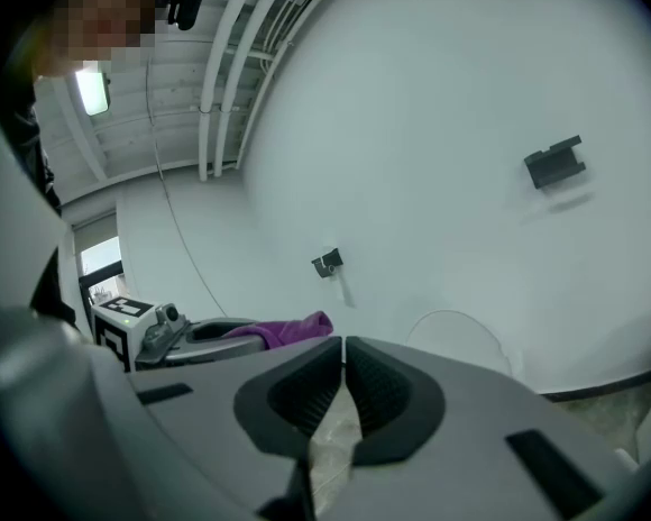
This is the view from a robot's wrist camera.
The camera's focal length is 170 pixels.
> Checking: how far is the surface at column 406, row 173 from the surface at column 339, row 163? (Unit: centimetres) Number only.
37.3
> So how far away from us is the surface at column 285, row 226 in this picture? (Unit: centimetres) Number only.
139.7
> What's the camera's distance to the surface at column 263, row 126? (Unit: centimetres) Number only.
123.4
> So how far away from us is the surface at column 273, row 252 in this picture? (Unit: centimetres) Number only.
177.1
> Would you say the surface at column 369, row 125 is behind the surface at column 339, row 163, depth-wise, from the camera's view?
no
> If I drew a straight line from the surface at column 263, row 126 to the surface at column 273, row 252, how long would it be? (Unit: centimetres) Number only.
122.7
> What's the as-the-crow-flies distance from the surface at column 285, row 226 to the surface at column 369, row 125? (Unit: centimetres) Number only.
100.2
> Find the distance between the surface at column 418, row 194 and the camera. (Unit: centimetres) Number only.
56.7
